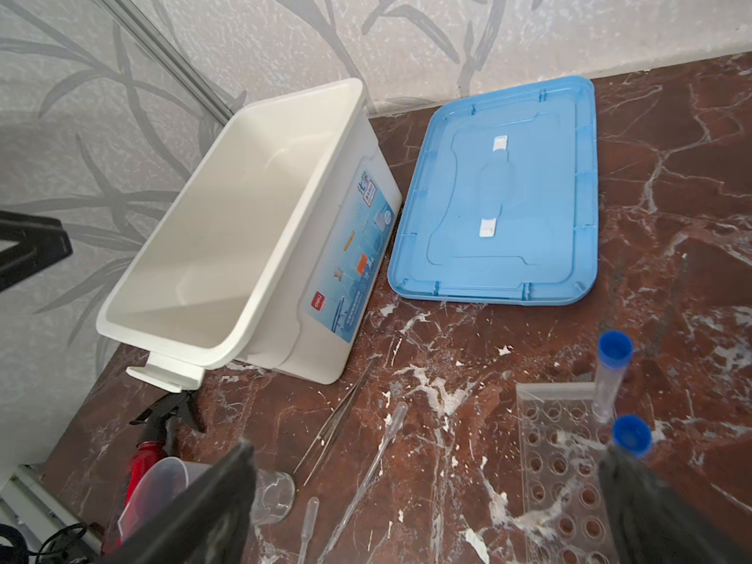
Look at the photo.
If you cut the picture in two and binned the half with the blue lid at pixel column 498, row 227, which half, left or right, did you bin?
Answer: right
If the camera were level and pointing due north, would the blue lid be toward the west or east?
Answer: east
